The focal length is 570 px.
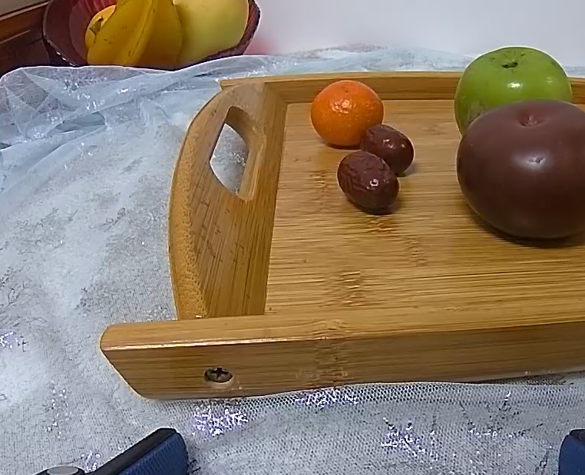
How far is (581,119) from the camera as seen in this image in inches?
7.93

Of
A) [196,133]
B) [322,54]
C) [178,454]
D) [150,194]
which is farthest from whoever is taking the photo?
[322,54]

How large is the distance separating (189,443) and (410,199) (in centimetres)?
14.5

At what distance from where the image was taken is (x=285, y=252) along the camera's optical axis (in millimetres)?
219

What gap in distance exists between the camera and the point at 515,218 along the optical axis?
0.202 meters

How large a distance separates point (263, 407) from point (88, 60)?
0.435m

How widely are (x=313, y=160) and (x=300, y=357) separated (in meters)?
0.156

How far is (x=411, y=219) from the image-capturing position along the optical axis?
0.767ft

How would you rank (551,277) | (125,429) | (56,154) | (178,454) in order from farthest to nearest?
(56,154) → (551,277) → (125,429) → (178,454)

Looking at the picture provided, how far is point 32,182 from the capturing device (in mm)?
334

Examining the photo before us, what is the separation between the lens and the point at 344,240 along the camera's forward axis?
8.79 inches

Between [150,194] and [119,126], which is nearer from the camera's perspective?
[150,194]

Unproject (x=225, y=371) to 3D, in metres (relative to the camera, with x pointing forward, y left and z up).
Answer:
(0.157, 0.019, -0.037)

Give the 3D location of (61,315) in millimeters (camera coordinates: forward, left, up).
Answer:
(213, 92, -29)

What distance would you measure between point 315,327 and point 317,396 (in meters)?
0.022

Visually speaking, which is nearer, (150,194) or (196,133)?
(196,133)

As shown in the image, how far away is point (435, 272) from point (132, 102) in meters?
0.299

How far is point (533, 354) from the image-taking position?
0.499 ft

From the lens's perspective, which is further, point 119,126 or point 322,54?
point 322,54

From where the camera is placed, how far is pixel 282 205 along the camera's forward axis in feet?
0.827

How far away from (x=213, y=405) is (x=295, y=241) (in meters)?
0.083

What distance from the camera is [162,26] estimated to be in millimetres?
472

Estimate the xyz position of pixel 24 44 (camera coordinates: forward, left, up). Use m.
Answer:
(0.503, 0.269, 0.195)
